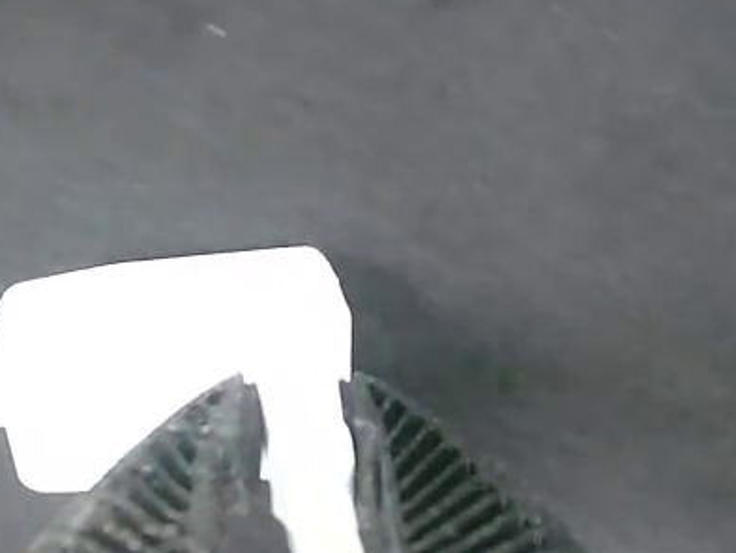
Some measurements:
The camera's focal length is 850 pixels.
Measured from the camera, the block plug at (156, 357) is 12.9 cm away.
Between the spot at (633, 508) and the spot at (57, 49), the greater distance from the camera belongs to the spot at (633, 508).
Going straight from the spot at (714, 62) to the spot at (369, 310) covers 5.5 cm.
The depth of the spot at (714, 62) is 10.4 cm.
